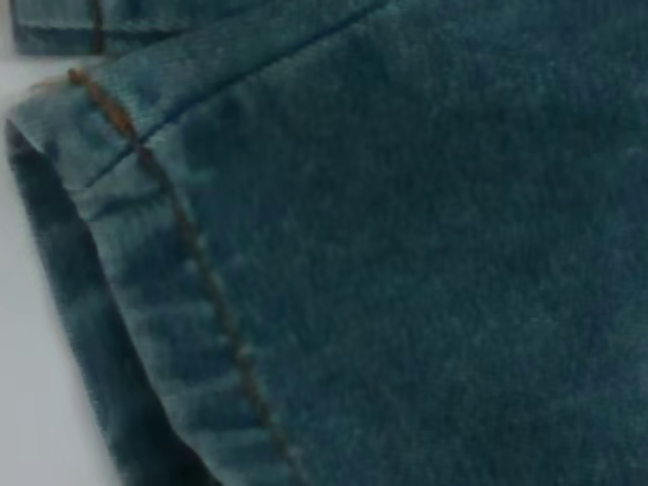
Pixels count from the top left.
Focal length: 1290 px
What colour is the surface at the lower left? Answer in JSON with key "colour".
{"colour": "light grey"}
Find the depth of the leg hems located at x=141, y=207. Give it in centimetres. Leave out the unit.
19.9
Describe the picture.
A close-up shows the hemmed edge of a denim garment on a pale surface, with part of another hem at the top left.
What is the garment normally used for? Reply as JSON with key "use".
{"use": "wearing on the body"}
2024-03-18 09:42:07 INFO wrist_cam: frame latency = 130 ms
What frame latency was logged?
The logged frame latency was 130 ms.
